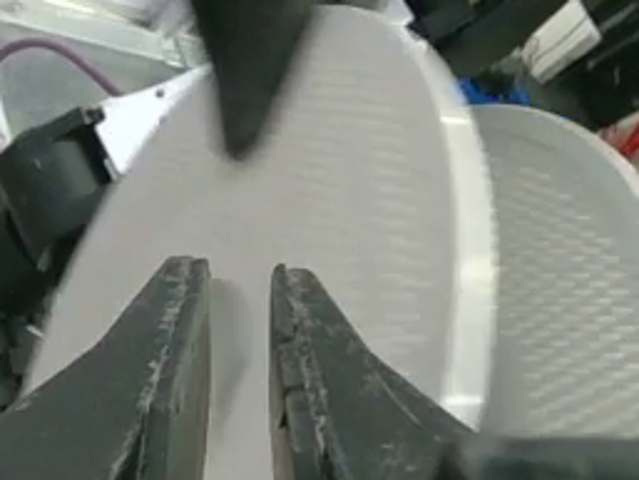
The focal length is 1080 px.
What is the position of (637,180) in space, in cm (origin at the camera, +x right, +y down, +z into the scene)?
(7.3, -1.4, 25.3)

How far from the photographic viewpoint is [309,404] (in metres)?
0.092

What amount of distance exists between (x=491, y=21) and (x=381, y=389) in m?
0.546

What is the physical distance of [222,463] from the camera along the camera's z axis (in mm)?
222

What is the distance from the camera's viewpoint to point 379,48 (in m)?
0.237

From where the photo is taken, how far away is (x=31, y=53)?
0.856m

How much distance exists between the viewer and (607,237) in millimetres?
248

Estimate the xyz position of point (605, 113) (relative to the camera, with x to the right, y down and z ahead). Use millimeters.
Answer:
(1102, -499, 4212)

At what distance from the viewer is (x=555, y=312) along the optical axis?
0.251m

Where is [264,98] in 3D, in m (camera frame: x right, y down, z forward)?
(-0.014, -0.035, 0.264)

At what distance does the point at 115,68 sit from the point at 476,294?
0.778 metres

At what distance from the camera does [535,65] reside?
13.741 feet

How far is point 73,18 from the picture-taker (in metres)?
0.919

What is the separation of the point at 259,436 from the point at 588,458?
0.185 meters

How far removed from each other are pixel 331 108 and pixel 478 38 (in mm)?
400

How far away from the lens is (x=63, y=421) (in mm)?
86
